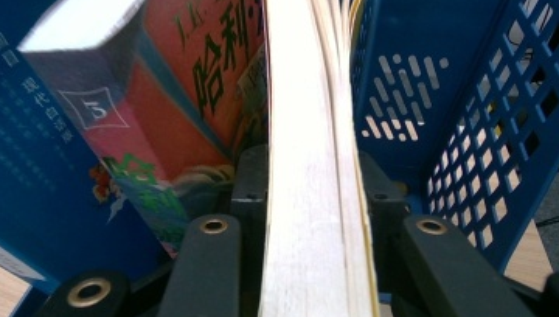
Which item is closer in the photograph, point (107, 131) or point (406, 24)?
point (107, 131)

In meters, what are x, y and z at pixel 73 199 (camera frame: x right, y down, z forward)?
(-0.094, 0.019, 0.151)

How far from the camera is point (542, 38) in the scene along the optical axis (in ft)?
0.517

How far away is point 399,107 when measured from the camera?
0.898 feet

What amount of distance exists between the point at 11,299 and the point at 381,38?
1.159 feet

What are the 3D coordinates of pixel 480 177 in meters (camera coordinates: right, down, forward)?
(0.121, 0.012, 0.205)

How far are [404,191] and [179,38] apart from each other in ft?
0.930

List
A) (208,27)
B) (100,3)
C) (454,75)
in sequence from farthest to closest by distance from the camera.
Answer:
(454,75) → (208,27) → (100,3)

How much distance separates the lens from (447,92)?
253mm

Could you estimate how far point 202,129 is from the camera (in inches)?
4.12

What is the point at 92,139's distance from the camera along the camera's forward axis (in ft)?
0.244

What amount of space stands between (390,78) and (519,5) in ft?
0.294

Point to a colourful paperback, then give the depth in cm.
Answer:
[177, 66], 8.6 cm

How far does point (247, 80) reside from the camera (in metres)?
0.144

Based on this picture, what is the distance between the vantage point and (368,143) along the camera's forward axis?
1.019ft

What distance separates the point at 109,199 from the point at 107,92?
128 mm

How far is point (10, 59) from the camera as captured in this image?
0.372ft

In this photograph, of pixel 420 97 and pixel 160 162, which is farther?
pixel 420 97
